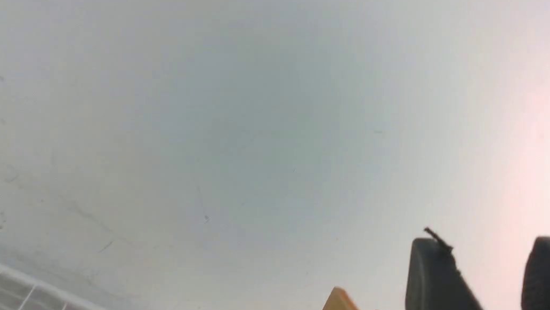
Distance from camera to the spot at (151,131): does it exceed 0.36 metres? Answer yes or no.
yes
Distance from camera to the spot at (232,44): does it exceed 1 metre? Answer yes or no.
no
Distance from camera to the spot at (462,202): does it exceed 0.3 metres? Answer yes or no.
yes
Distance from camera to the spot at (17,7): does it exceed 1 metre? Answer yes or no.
no
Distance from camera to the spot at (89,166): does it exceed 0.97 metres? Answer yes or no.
no
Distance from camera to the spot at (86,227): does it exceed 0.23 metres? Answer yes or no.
yes
